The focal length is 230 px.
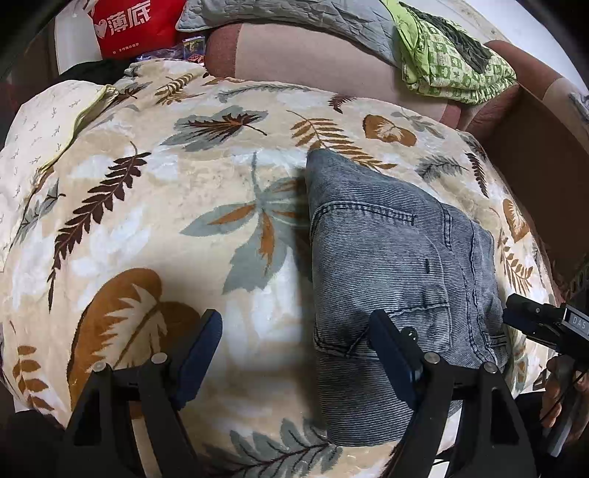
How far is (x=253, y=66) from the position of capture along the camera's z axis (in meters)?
0.418

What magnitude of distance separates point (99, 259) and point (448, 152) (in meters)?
0.623

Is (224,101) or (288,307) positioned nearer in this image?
(288,307)

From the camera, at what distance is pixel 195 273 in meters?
0.165

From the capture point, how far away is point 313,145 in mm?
283

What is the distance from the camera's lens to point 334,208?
161 mm

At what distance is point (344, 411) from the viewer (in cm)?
10.2

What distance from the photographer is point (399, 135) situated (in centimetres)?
36.7

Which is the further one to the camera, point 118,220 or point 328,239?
point 118,220

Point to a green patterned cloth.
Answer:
[452,70]

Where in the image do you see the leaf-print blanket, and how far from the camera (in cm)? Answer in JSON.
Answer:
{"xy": [147, 205], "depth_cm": 18.8}

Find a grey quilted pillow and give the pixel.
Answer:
[279,18]

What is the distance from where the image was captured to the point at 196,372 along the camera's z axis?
0.073m

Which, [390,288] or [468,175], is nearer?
[390,288]

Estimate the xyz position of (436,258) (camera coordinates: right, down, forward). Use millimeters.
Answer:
(110, 5, 149)

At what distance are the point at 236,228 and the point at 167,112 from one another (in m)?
0.288

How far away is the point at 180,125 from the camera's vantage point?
265 mm

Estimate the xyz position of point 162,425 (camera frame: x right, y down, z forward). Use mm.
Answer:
(-35, 47, 39)

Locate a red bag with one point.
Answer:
(136, 26)

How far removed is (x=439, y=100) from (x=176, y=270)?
759 mm
